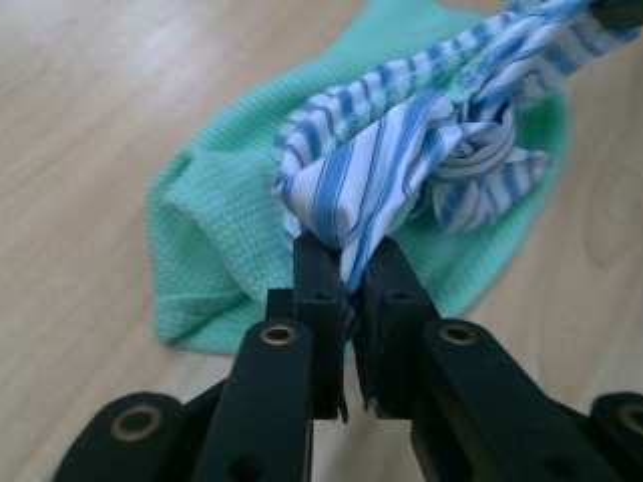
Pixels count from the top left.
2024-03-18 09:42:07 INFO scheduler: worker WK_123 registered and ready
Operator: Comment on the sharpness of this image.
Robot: The image is somewhat soft and low in resolution, with little fine detail.
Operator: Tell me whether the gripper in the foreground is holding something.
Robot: Yes, it is.
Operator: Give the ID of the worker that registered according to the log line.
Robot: The worker ID is WK_123.
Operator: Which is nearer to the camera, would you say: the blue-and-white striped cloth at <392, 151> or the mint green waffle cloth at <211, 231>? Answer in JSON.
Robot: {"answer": "blue-and-white striped cloth"}
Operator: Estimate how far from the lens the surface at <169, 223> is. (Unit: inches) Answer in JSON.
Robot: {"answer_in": 5.3}
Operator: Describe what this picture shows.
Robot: A black gripper pinches a blue-and-white striped cloth above a mint green textured cloth lying on a light wood-look surface.
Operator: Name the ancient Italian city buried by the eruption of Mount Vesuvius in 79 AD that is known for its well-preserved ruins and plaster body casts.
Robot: The city is Pompeii.
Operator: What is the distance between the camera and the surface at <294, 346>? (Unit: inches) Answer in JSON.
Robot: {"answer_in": 2.7}
